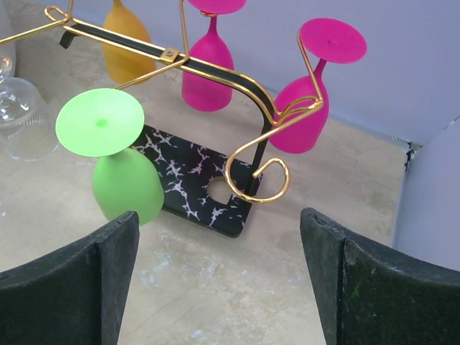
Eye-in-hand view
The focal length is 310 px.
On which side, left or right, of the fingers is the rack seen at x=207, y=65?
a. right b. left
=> b. left
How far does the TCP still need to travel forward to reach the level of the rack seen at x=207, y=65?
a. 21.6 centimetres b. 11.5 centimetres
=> a. 21.6 centimetres
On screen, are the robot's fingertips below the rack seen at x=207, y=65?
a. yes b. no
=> a. yes
